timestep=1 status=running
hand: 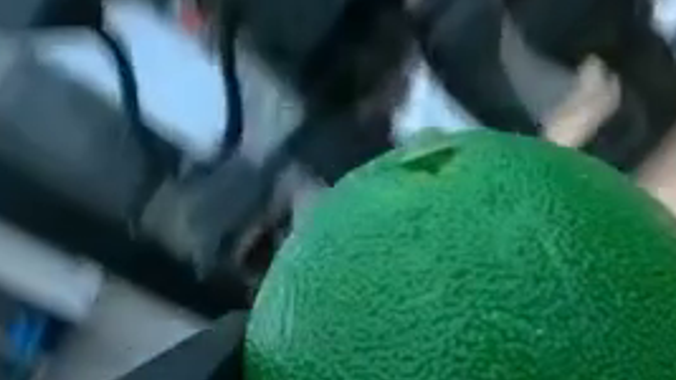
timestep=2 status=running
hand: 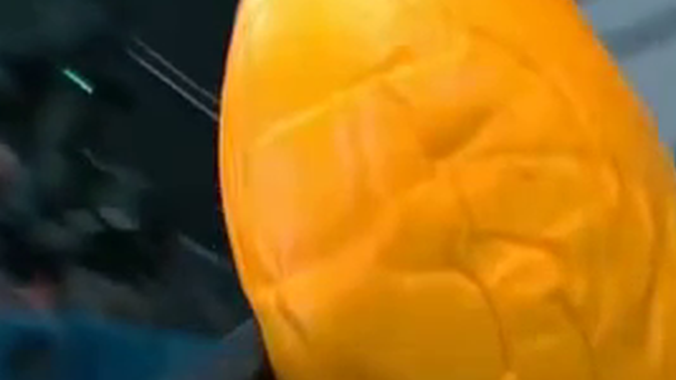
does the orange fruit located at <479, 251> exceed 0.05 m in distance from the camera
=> Yes
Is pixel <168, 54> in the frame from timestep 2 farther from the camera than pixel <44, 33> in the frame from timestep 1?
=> Yes
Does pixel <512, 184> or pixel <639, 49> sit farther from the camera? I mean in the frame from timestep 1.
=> Pixel <639, 49>
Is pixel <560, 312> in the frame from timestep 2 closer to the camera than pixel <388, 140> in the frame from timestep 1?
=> Yes
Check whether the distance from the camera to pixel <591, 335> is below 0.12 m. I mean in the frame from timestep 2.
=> Yes
